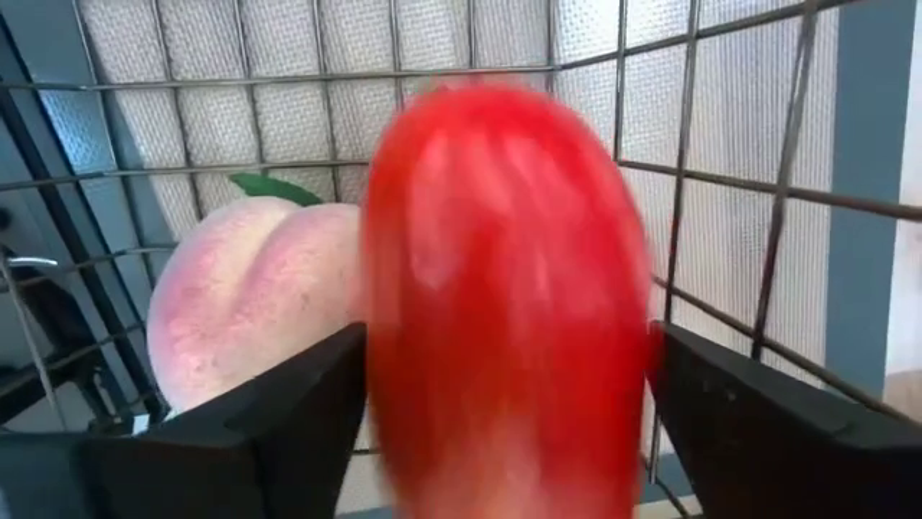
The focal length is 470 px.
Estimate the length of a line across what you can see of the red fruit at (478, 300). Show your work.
Actual span ≈ 5.7 cm
Edges: (368, 300), (647, 300)
Span in the image = 647 − 368 = 279 px
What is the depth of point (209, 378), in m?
0.114
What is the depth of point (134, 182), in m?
0.162
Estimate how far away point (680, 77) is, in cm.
15.9
